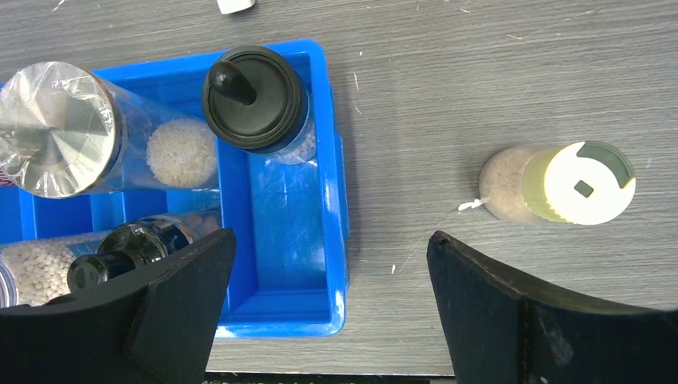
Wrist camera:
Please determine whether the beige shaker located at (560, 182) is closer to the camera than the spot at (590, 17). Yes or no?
yes

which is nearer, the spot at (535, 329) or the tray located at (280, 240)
spot at (535, 329)

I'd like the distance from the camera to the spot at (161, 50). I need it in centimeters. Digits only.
33.3

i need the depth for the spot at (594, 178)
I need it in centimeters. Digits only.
18.7

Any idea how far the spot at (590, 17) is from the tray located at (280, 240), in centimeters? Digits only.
32.5

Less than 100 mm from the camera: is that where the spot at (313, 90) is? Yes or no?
no

